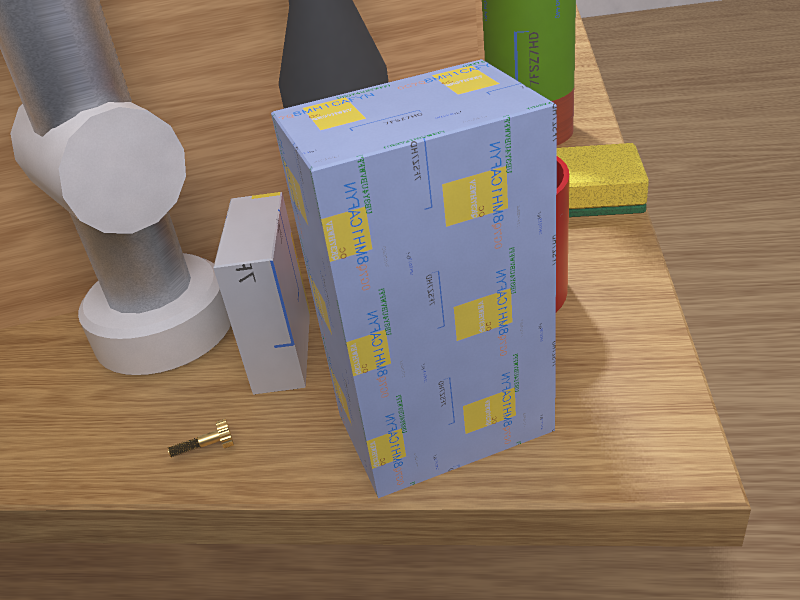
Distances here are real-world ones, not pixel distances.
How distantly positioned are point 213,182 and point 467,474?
0.25 meters

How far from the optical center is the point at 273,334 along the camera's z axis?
0.39 m

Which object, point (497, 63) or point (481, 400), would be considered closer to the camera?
point (481, 400)

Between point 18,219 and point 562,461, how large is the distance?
1.151 ft

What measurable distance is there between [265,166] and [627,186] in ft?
0.79

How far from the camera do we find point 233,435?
393 millimetres

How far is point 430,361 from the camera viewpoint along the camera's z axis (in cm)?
31.5

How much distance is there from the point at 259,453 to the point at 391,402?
9.7cm

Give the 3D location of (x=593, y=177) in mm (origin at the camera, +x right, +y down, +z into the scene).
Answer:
(132, -84, 517)

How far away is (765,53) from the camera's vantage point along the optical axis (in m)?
2.35

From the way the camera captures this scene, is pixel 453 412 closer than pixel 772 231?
Yes

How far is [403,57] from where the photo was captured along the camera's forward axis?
46.7 centimetres

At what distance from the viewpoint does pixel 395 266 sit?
28.3 cm

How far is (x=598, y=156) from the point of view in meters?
0.54

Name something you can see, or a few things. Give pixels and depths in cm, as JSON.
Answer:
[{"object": "box", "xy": [264, 292], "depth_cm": 37.7}]

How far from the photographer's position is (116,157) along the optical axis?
0.37 metres

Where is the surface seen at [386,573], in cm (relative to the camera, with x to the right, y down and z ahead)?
(-1.8, 36.8, 101.6)

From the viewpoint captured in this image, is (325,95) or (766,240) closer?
(325,95)
